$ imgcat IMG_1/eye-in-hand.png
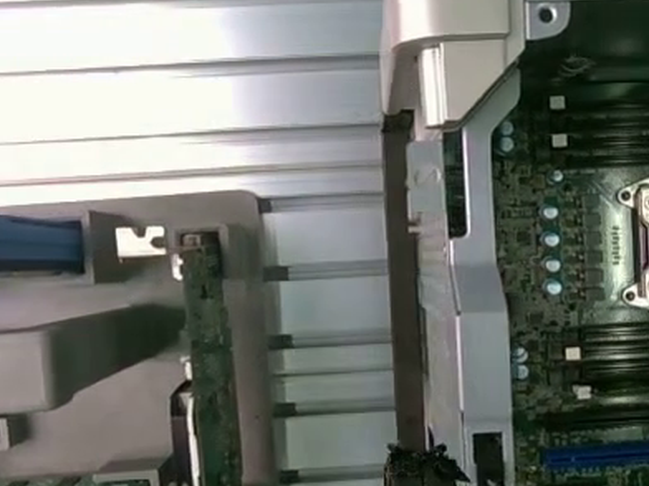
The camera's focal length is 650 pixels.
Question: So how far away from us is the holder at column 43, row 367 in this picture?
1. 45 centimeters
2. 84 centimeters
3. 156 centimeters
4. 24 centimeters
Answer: 4

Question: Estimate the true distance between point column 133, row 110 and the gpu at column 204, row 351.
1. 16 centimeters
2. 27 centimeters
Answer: 1

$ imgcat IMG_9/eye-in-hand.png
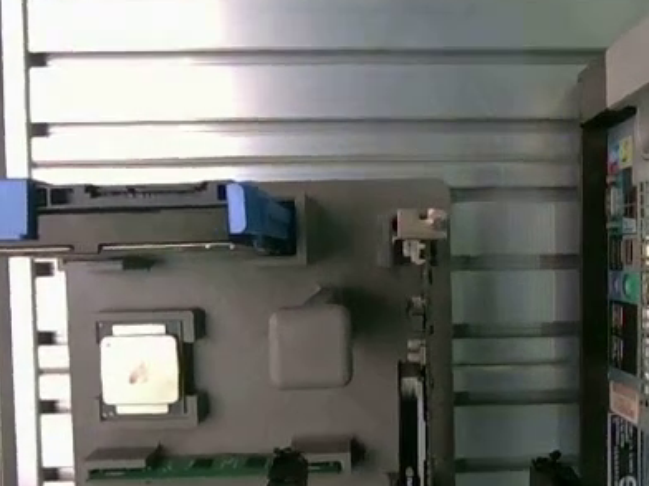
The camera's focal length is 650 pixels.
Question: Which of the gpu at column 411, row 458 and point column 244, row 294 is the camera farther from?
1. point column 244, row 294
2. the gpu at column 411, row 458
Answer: 1

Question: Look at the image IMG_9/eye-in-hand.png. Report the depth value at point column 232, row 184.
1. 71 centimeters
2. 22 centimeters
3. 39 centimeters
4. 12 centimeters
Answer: 2

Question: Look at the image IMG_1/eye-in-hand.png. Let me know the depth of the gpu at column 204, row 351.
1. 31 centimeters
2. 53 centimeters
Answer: 1

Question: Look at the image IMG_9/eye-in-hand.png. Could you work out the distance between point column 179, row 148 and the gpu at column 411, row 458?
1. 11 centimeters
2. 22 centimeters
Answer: 2

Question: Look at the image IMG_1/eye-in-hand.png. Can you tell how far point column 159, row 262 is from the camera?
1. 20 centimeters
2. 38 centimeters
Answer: 2

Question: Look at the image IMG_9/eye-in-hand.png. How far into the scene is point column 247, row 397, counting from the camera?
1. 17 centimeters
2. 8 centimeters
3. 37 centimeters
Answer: 3

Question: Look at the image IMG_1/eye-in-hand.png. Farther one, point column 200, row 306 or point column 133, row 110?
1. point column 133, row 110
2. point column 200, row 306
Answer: 1

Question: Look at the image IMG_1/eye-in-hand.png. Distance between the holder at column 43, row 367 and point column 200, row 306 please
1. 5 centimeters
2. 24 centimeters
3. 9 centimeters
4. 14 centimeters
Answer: 3

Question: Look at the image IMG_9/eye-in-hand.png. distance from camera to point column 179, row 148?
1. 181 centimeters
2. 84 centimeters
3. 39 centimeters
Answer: 3

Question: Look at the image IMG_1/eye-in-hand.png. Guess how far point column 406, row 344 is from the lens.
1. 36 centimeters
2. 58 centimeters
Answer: 1

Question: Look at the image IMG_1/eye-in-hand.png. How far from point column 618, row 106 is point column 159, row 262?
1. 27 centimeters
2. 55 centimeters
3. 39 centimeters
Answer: 1

